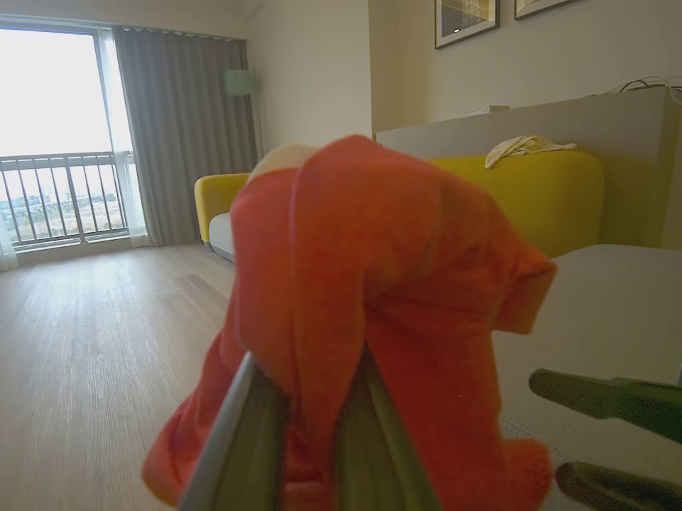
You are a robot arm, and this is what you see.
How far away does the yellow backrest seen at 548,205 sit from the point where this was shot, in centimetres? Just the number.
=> 131.6
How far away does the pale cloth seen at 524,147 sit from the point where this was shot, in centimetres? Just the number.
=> 145.8
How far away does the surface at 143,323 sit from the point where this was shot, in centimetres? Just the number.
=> 156.1
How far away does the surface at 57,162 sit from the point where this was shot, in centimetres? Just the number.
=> 282.8
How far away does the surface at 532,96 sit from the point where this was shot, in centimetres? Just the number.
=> 181.7
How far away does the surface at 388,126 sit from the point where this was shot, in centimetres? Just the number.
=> 245.7
